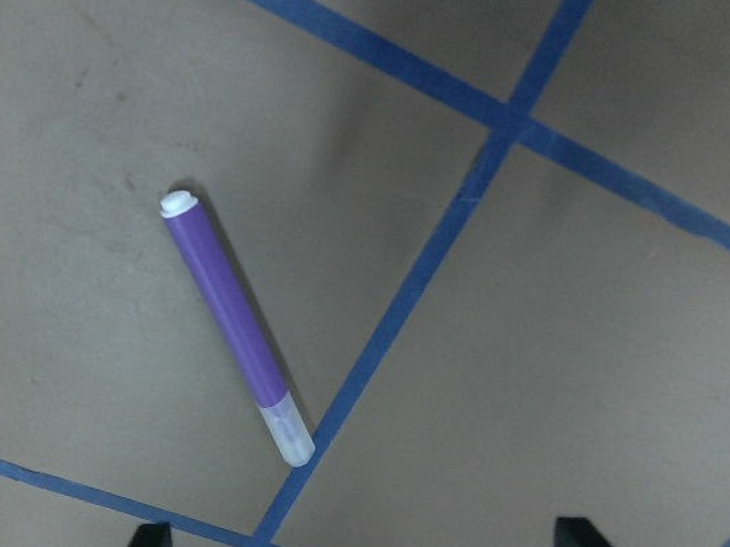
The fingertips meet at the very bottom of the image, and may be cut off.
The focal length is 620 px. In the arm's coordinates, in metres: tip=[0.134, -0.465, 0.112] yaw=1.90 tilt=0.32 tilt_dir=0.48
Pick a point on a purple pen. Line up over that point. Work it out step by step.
Purple pen: pixel (186, 218)
Where the gripper would land: (326, 327)
Error right in the image ≈ -0.052 m
Error up in the image ≈ 0.055 m
Image right, in the arm's axes = (cos(yaw), sin(yaw)) = (cos(1.90), sin(1.90)) = (-0.323, 0.946)
Image up, in the arm's axes = (-sin(yaw), cos(yaw)) = (-0.946, -0.323)
Move = error right * image right + error up * image up = -0.052 * (-0.323, 0.946) + 0.055 * (-0.946, -0.323) = (-0.035, -0.067) m
Target = tip + move = (0.134, -0.465) + (-0.035, -0.067) = (0.099, -0.532) m
Distance to move = sqrt((-0.035)^2 + (-0.067)^2) = 0.076 m
Lined up already (within 0.02 m)? 0.076 >= 0.02, so no
